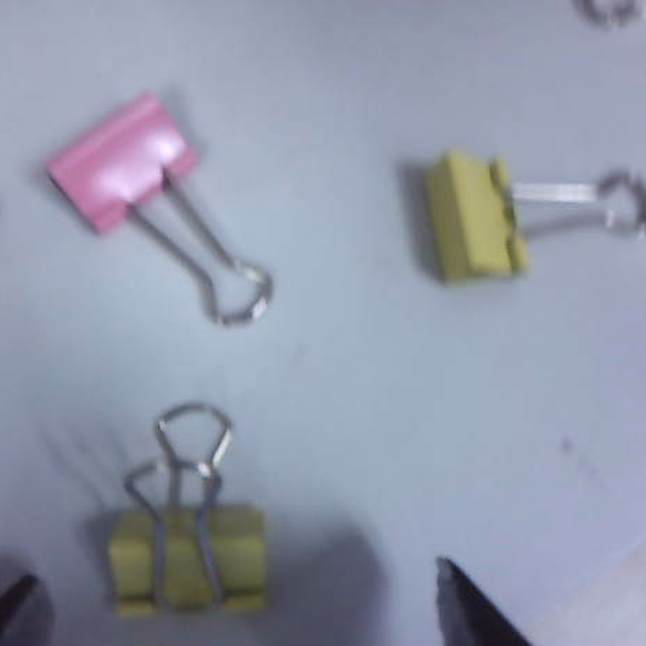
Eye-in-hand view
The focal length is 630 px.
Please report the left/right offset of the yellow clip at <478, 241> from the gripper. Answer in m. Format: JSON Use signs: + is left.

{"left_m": -0.04}

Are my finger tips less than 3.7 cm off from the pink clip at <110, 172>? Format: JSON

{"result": false}

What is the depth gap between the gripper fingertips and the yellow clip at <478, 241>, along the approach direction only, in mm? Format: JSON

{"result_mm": 50}

